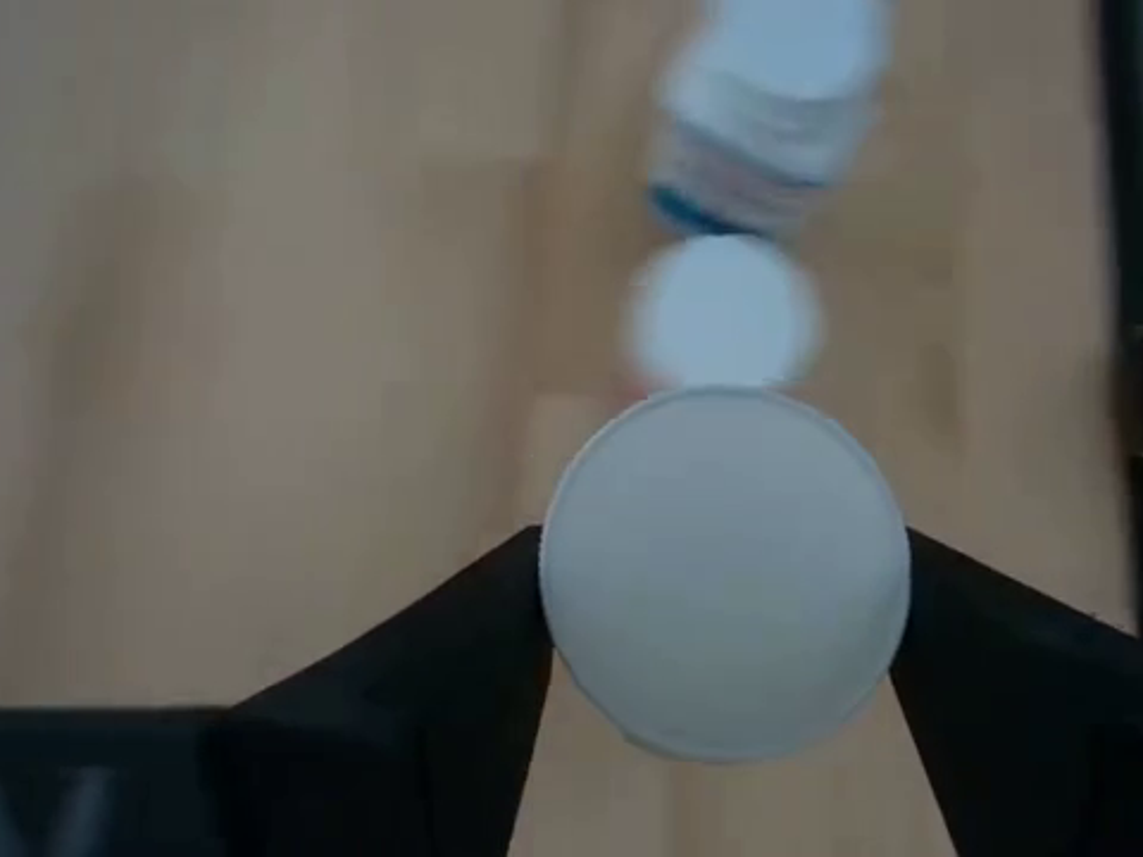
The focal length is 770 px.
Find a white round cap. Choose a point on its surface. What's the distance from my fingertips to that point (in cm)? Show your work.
Where the fingertips would meet: at (724, 570), depth: about 11.0 cm
White round cap: at (725, 572), depth: about 9.0 cm
Ahead = object depth - fingertip depth = 9.0 - 11.0 = -2.0 cm
Right of the fingertips: about -0.2 cm
Down from the fingertips: about -0.3 cm
Total distance = sqrt(ahead^2 + right^2 + down^2) = sqrt((-2.0)^2 + (-0.2)^2 + (-0.3)^2) = 2.0 cm
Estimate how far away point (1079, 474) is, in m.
0.256
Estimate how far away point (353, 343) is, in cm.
23.6
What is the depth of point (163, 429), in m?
0.225
